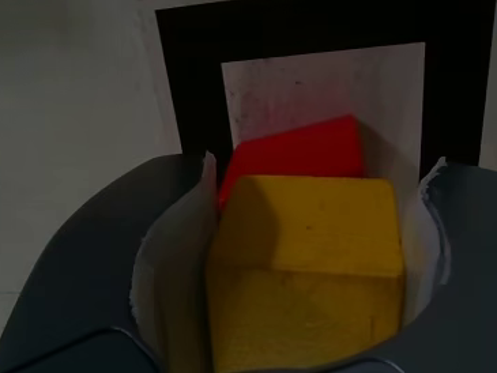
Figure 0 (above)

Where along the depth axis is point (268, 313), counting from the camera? 0.113 m
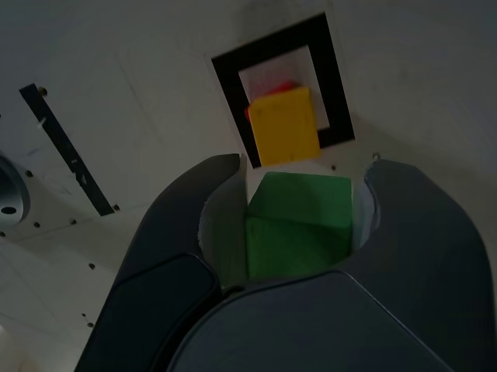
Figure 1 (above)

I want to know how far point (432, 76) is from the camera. 0.239 m
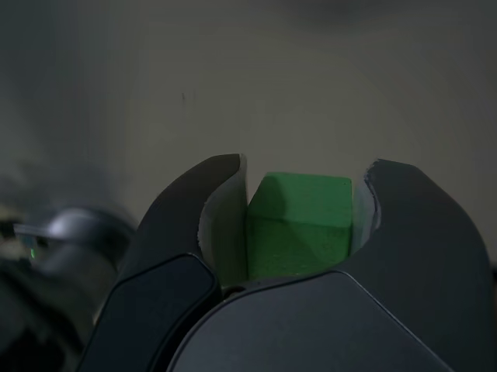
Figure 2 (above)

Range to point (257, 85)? 0.182 m
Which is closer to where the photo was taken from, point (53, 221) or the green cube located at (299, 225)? the green cube located at (299, 225)
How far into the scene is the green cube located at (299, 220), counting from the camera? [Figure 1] 0.102 m
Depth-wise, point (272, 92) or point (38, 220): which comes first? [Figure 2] point (272, 92)
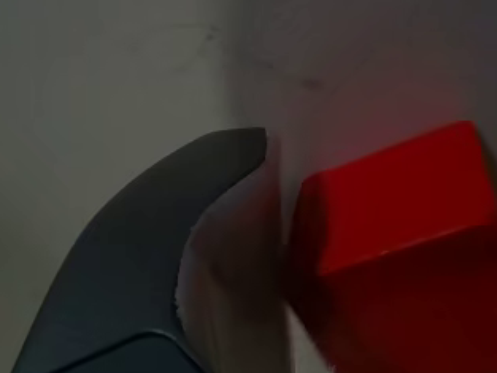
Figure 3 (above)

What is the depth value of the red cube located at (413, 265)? 0.110 m
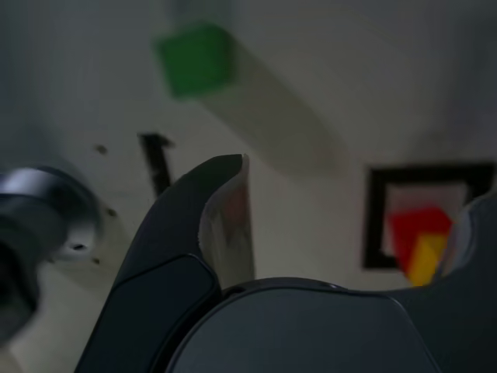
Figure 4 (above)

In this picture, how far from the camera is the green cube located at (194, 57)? 0.194 m
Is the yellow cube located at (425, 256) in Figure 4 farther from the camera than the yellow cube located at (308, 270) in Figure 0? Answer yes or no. yes
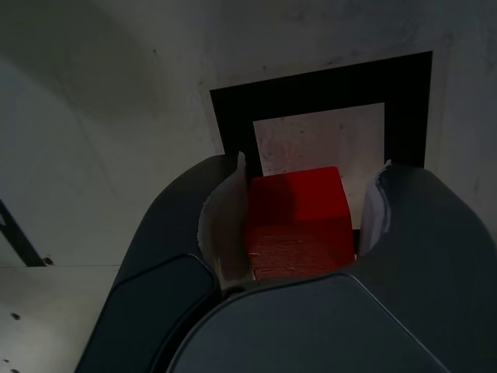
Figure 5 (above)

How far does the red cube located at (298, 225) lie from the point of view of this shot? 0.111 m
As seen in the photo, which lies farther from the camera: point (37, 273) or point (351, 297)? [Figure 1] point (37, 273)
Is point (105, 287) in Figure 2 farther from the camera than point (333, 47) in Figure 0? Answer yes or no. yes
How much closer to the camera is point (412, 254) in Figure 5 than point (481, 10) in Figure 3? 0.052 m
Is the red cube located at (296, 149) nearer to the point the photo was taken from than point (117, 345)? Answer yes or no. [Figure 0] no
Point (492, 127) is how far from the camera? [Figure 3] 0.131 m
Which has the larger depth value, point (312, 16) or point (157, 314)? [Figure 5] point (312, 16)
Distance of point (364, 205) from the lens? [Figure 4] 0.264 m
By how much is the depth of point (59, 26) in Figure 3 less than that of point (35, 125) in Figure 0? 0.049 m
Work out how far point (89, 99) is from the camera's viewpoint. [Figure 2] 0.212 m
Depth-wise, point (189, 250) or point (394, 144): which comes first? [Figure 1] point (189, 250)
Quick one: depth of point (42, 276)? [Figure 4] 0.360 m
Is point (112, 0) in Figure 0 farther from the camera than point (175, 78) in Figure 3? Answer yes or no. yes
